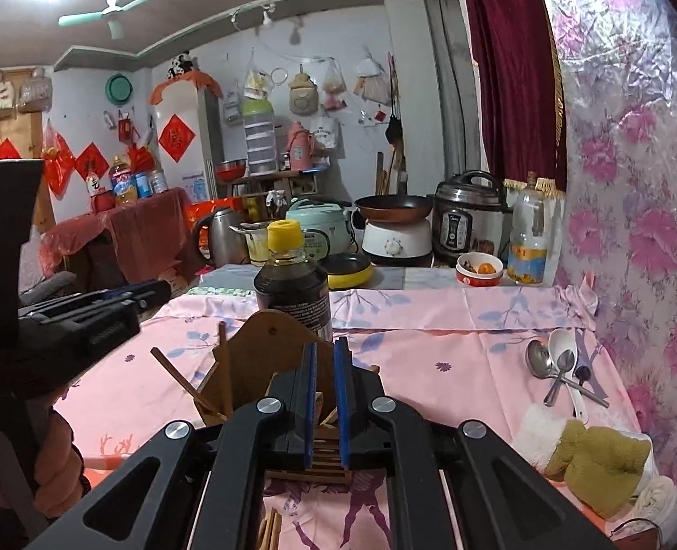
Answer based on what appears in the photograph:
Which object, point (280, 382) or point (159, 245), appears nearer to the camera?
point (280, 382)

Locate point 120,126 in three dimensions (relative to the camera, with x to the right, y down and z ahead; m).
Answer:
(-2.142, -1.486, 2.031)

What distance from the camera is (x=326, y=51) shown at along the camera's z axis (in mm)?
1926

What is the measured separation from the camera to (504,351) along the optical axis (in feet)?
1.42

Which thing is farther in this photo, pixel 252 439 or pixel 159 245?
pixel 159 245

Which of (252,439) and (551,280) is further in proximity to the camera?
(551,280)

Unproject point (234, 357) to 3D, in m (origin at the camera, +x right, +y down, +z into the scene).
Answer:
(-0.103, 0.083, 0.273)

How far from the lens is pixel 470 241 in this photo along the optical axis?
2.643 feet

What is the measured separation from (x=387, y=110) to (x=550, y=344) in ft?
7.27

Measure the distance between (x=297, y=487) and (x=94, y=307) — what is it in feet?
0.91

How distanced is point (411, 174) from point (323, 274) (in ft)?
6.81

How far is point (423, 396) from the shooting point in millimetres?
376

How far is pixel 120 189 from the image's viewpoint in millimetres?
1397

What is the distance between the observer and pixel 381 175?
230.6 cm

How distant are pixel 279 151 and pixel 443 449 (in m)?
2.40

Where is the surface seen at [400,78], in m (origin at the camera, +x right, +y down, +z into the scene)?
(0.483, -1.470, 1.814)

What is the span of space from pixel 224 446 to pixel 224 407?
0.23 meters

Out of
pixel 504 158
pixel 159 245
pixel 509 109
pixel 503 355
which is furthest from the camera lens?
pixel 159 245

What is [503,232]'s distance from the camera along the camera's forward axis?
0.81 m

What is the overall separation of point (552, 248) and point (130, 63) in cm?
348.2

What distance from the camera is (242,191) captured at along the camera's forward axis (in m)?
2.19

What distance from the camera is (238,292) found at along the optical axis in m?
0.74

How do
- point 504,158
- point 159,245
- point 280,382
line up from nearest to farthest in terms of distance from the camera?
1. point 280,382
2. point 504,158
3. point 159,245
